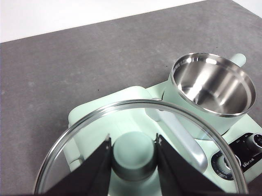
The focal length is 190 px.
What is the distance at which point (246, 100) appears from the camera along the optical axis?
35.6 centimetres

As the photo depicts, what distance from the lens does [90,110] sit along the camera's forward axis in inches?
13.26

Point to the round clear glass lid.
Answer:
(81, 134)

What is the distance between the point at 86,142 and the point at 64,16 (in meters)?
0.463

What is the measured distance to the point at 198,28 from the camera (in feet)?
2.363

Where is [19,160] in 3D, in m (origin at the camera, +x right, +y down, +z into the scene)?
(-0.218, 0.119, 0.353)

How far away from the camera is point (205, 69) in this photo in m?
0.403

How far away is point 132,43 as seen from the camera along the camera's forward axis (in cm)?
61.7

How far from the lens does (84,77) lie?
50.1 centimetres

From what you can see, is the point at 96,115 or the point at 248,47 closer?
the point at 96,115

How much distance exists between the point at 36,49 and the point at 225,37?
0.648m

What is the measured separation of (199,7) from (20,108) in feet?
2.610

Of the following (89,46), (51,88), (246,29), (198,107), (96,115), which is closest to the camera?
(96,115)

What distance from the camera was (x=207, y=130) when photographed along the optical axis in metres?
0.173

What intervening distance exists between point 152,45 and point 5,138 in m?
0.479

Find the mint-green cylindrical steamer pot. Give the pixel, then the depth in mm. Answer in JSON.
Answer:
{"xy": [210, 92], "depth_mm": 423}

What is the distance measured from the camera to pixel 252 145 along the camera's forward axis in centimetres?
35.1

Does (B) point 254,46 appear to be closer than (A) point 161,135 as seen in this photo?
No

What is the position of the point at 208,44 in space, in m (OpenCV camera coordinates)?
(0.262, -0.190, 0.661)
